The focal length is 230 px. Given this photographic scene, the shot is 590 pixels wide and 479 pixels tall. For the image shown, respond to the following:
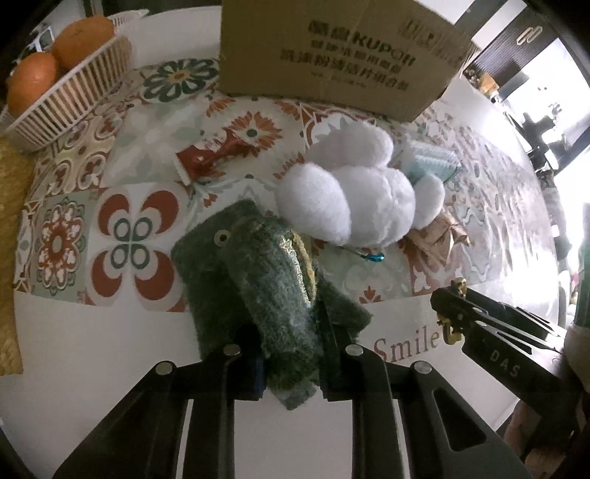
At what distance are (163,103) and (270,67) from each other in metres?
0.12

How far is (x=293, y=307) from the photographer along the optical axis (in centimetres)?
8.8

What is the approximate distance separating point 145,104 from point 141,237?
6.00 inches

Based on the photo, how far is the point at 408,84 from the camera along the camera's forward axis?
6.37 inches

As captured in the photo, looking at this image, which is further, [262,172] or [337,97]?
[337,97]

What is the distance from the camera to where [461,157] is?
253 mm

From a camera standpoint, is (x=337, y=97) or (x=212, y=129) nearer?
(x=212, y=129)

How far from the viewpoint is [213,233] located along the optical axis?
0.13 metres

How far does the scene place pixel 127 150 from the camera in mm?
152

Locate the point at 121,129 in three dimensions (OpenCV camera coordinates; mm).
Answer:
(-170, -120, 154)

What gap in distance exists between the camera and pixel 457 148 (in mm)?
257

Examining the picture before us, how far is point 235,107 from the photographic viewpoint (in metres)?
0.18

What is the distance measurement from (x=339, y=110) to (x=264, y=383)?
0.25 m

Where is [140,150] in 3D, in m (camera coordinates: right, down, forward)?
(-0.136, -0.089, 0.155)

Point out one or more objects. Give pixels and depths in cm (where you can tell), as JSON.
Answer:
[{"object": "green knitted glove", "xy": [258, 295], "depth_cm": 8.5}, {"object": "white plush toy", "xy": [361, 199], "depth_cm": 12.5}, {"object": "desk", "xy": [92, 350]}, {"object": "red snack packet", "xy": [218, 155], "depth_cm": 15.1}, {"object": "cardboard box", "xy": [332, 55]}]

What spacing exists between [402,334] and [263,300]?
0.15 metres

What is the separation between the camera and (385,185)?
0.13 meters

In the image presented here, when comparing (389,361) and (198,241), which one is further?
(389,361)
